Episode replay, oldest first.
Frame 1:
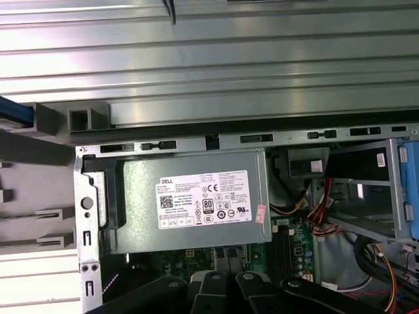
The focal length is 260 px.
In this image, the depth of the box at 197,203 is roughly 215 mm.
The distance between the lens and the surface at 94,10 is 379 mm.
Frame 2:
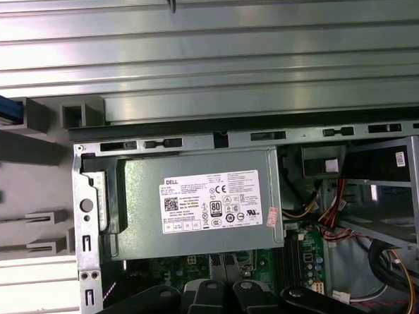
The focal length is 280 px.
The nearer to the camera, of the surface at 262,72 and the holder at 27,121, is the holder at 27,121.
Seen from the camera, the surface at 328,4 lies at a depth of 396 mm.
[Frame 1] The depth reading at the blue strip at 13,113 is 296 mm.
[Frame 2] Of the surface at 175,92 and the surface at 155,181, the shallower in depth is the surface at 155,181.
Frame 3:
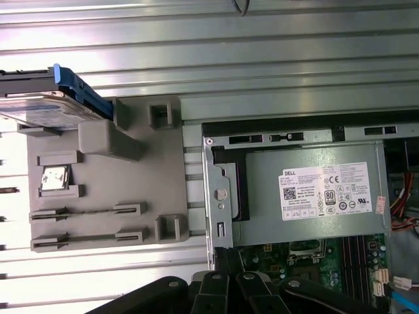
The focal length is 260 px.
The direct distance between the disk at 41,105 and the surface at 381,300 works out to 475 mm.
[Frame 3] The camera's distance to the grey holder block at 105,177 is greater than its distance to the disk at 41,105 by 115 mm.
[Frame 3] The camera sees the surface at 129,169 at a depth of 361 mm.
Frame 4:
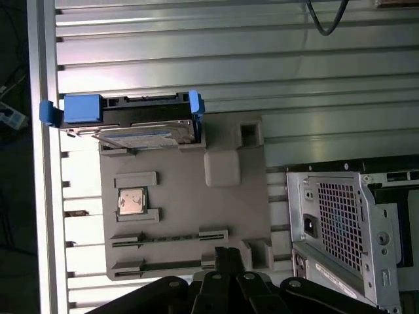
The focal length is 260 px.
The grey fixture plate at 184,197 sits 338 mm from the camera.
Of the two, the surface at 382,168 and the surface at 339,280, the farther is the surface at 339,280.
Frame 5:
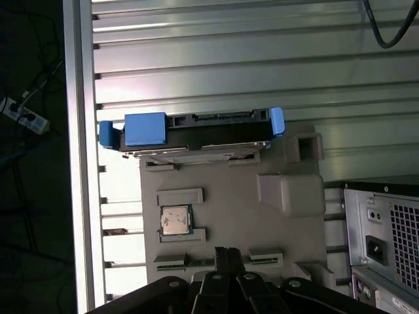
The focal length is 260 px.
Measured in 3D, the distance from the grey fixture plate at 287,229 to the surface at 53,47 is 1297 mm.
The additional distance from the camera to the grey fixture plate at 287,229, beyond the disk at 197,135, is 142 mm.
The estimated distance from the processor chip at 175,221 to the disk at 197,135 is 163 mm.
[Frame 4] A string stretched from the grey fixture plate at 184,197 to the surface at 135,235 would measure 77 mm.
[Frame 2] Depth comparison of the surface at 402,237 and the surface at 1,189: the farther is the surface at 1,189.
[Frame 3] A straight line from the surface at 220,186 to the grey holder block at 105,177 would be 221 mm long.
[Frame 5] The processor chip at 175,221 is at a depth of 302 mm.
